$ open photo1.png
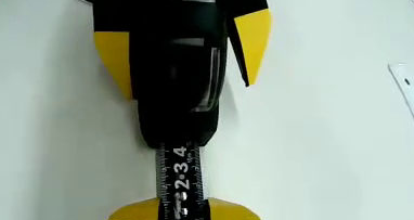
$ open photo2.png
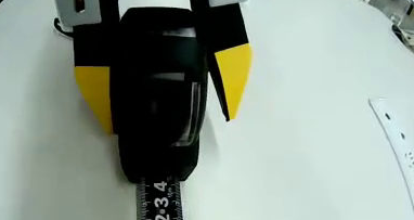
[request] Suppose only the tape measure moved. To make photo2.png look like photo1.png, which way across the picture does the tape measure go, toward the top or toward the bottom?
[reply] Toward the top
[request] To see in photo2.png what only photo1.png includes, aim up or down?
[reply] Down
